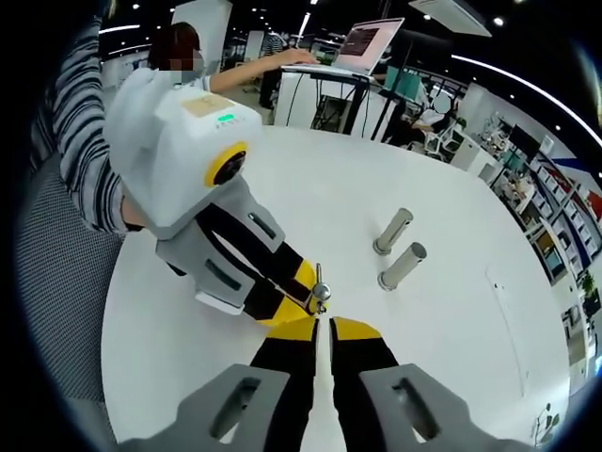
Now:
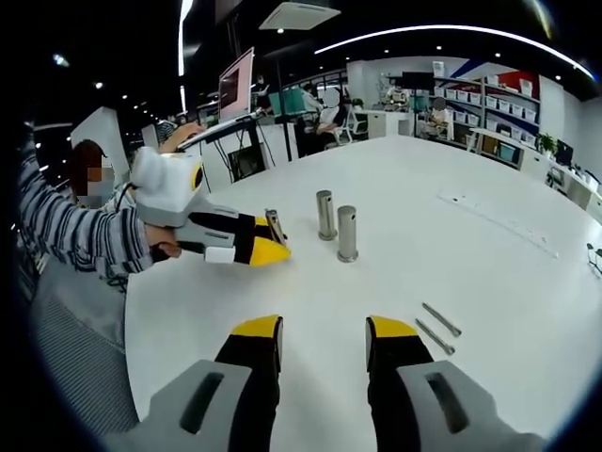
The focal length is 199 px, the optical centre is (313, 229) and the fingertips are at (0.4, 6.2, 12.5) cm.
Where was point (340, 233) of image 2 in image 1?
[397, 261]
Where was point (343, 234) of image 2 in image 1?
[398, 265]
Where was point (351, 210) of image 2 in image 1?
[422, 253]
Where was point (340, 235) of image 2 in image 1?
[395, 262]
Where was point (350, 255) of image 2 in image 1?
[389, 285]
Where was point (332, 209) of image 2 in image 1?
[402, 231]
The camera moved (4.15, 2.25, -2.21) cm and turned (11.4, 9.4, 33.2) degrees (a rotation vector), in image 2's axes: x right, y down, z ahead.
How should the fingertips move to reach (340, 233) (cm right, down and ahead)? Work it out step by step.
Same point in image 1: (397, 261)
Lens distortion: too large to triangulate
Depth by eye ≈ 21.4 cm
Right of the camera ≈ 3.0 cm
Down from the camera ≈ 0.3 cm
Offset = (right, down, depth) − fingertips = (3.0, 0.3, 21.4) − (0.4, 6.2, 12.5) = (2.6, -5.9, 8.9) cm
Between the fingers? no
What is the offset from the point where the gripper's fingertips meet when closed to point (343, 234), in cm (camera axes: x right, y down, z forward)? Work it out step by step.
Same point in image 1: (398, 265)
Lens distortion: too large to triangulate
Depth by eye ≈ 21.3 cm
Right of the camera = (x − centre x) × depth ÷ focal length = (343 − 313) × 21.3 ÷ 199 = 3.2 cm
Down from the camera = (y − centre y) × depth ÷ focal length = (234 − 229) × 21.3 ÷ 199 = 0.5 cm
Offset = (right, down, depth) − fingertips = (3.2, 0.5, 21.3) − (0.4, 6.2, 12.5) = (2.8, -5.7, 8.8) cm
Between the fingers? no
